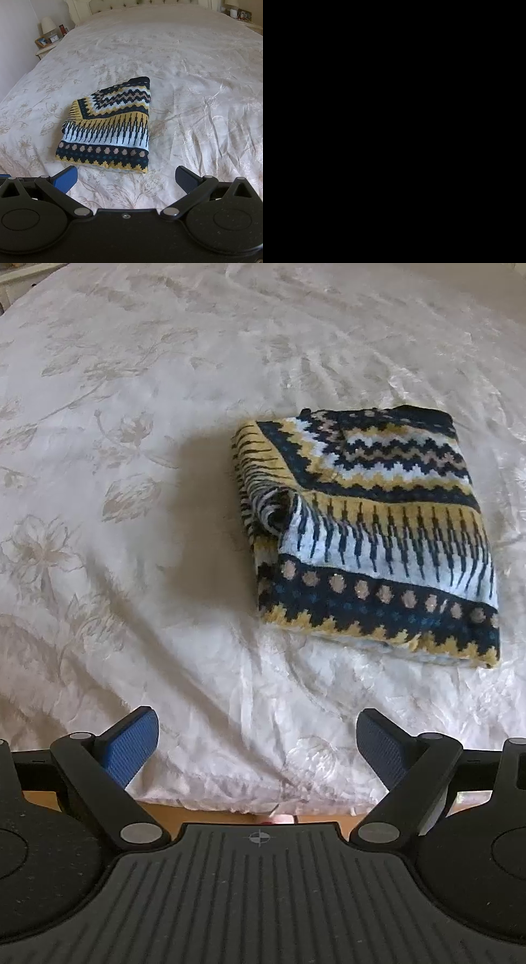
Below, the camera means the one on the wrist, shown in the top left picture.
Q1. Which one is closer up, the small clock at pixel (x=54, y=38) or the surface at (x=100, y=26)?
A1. The surface at (x=100, y=26)

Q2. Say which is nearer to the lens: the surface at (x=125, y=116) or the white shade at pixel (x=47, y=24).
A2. The surface at (x=125, y=116)

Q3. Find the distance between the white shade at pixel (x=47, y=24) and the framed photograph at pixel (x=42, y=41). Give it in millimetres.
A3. 230 millimetres

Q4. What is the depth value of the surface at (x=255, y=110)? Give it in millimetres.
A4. 292 millimetres

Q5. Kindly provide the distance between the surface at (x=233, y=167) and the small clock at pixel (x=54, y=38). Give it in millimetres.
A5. 2021 millimetres

